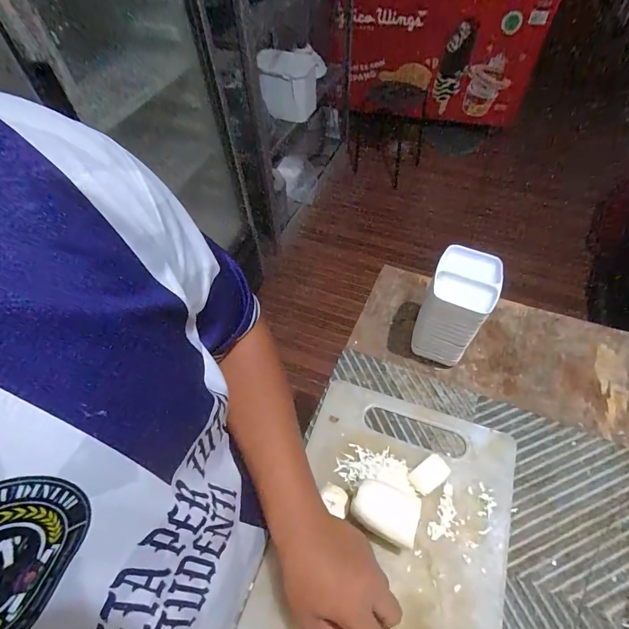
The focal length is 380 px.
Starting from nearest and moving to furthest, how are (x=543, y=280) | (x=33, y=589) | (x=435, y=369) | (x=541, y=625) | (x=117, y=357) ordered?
(x=33, y=589), (x=117, y=357), (x=541, y=625), (x=435, y=369), (x=543, y=280)

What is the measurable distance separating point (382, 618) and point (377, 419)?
21.7cm

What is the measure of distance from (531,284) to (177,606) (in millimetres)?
1359

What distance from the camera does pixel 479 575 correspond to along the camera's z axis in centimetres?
39.8

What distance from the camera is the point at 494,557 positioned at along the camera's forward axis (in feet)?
1.34

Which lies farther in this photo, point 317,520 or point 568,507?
point 568,507

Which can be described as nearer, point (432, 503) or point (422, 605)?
point (422, 605)

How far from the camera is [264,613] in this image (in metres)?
0.39

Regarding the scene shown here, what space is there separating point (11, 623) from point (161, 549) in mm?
91

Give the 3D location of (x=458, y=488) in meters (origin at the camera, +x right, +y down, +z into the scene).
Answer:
(0.172, 0.208, 0.446)

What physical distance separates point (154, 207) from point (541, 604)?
522 mm

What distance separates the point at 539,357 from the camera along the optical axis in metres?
0.58

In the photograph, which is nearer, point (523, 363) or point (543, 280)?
point (523, 363)

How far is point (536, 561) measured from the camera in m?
0.41

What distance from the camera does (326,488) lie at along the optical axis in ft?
1.44

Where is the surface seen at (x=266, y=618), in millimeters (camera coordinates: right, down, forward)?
(-49, 315, 388)

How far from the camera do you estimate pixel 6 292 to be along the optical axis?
0.23 metres

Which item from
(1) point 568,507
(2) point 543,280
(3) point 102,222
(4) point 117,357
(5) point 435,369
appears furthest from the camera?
(2) point 543,280

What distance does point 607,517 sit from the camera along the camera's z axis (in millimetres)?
430

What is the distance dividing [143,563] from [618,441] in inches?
22.03

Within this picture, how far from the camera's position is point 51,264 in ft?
0.75

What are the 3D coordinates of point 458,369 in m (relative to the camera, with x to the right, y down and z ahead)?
(0.213, 0.083, 0.558)

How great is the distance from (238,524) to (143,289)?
228 millimetres
